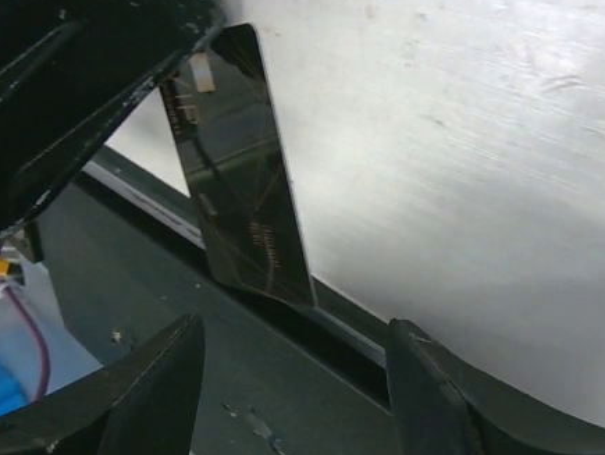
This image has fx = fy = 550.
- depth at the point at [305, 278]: 16.9 centimeters.
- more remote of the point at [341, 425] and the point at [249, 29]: The point at [341, 425].
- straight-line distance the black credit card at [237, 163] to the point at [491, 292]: 8.6 centimeters.
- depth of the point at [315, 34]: 13.1 centimeters.
